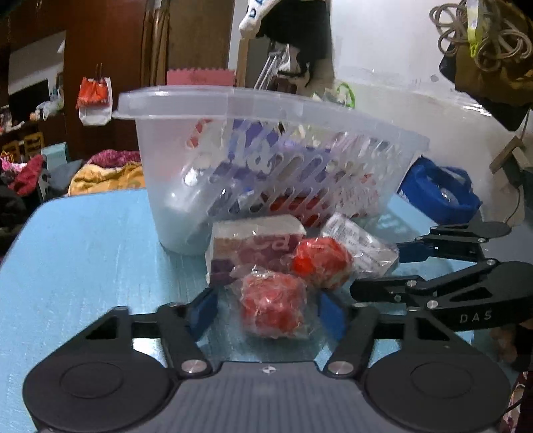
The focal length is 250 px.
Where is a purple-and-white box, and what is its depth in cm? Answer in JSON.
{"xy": [253, 246], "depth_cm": 16.9}
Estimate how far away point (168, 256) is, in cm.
19.7
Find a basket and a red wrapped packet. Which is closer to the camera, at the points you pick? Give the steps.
Basket: at (173, 173), depth ≈ 15.5 cm
Red wrapped packet: at (273, 306), depth ≈ 13.0 cm
Compare the depths: 13.0 < 15.5
Closer to the camera: red wrapped packet
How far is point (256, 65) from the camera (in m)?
2.205
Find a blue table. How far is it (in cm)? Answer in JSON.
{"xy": [83, 250], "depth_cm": 18.4}
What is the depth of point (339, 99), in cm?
100.1
